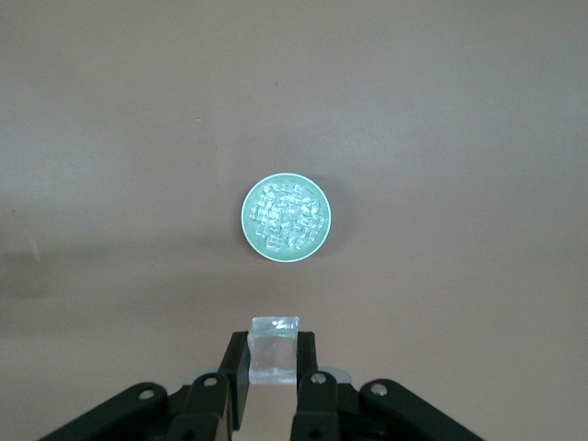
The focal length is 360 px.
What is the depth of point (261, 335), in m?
0.143
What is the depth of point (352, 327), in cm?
60.7
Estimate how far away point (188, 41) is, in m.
0.553
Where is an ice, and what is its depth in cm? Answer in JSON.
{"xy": [272, 337], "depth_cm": 14.2}
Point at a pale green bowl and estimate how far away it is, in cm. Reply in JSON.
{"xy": [287, 254], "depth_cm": 55.9}
